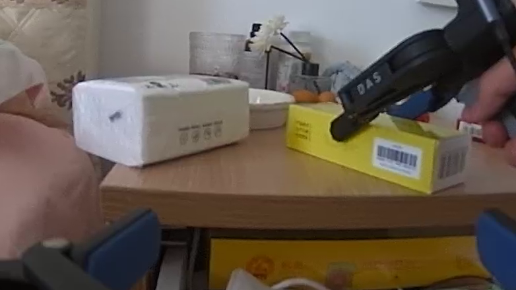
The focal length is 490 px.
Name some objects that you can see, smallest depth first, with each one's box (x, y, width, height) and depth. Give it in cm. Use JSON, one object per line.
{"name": "white tissue pack", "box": [73, 75, 176, 91], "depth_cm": 33.7}
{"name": "white bowl", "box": [248, 88, 46, 42], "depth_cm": 52.0}
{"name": "white flower", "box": [250, 15, 38, 38], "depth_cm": 66.8}

